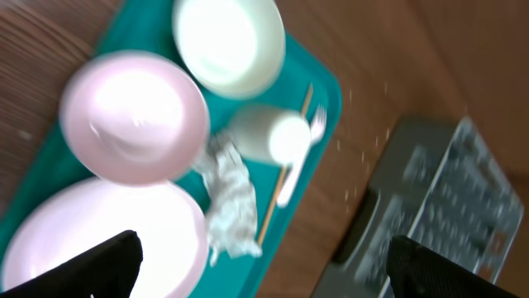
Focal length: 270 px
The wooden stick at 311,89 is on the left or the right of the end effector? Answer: Easy: right.
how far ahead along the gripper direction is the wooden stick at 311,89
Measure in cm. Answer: Roughly 31.7 cm ahead of the tips.
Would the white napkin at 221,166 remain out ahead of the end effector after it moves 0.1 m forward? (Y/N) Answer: Y.
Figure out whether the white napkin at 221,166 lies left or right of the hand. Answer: I'm going with left.
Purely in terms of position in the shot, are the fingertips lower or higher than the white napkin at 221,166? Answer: In the shot, the fingertips appear lower than the white napkin at 221,166.
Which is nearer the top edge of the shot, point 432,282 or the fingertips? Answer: The fingertips are closer to the top edge than point 432,282.
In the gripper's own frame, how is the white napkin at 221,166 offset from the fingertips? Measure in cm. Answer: Shift 5.0 cm left, 7.9 cm down and 19.4 cm forward.
